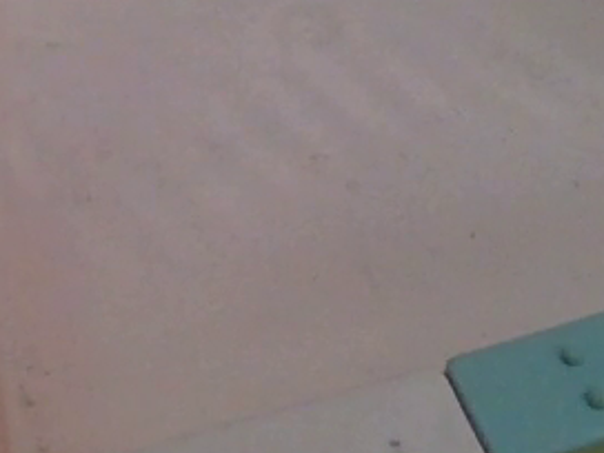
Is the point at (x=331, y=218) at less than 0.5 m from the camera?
Yes

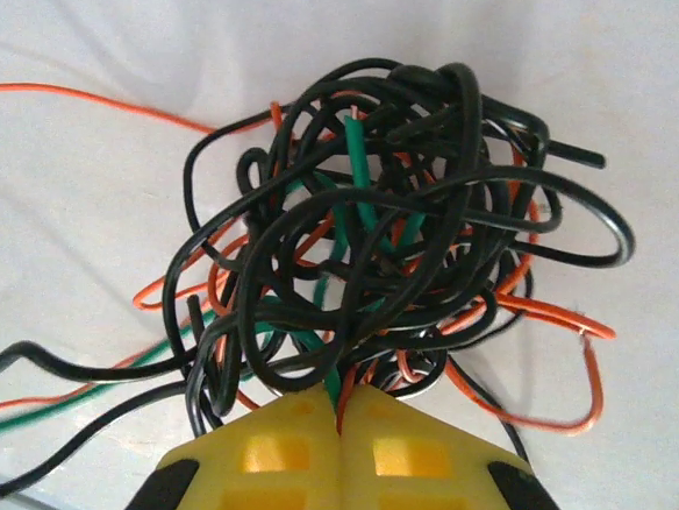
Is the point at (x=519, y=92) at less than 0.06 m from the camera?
No

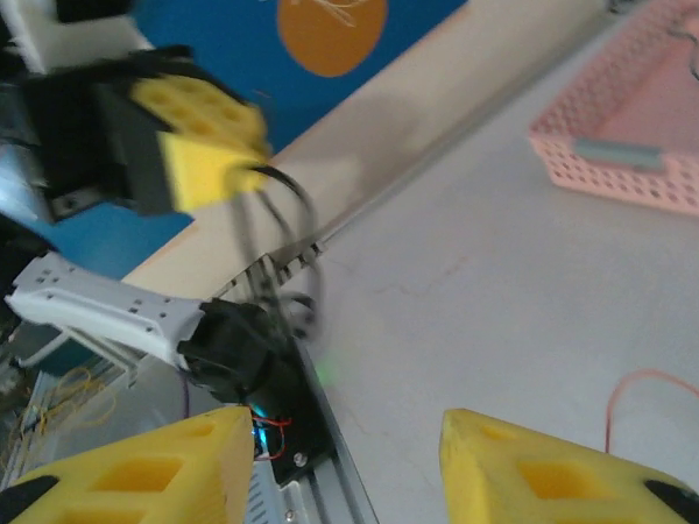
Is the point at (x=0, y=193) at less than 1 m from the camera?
Yes

